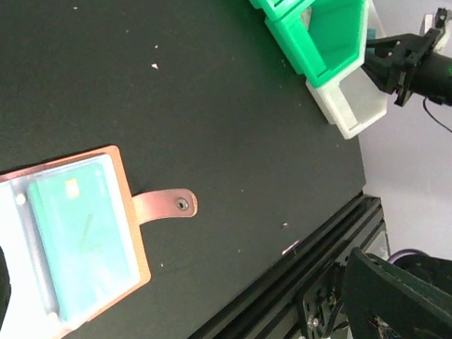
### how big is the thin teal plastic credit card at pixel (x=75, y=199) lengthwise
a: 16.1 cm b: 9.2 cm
b

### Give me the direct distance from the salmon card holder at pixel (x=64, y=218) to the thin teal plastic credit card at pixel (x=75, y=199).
1.3 cm

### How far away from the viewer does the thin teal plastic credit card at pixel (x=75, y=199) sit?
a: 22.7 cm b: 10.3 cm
a

